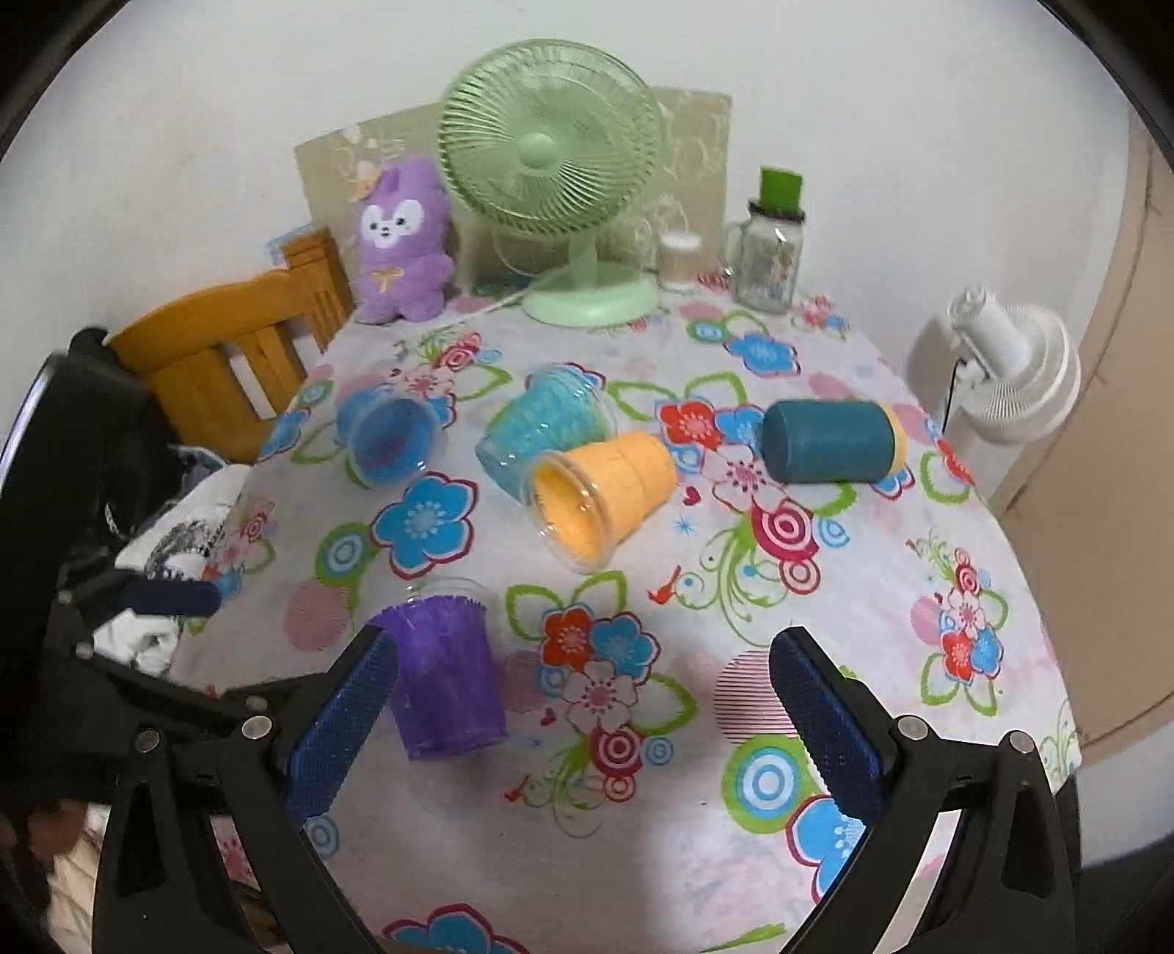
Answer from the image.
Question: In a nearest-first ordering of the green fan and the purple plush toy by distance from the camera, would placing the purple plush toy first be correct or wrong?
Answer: wrong

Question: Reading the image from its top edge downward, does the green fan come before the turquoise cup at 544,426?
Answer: yes

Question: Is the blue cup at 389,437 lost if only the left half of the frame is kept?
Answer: no

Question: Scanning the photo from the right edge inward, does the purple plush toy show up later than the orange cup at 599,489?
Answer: yes

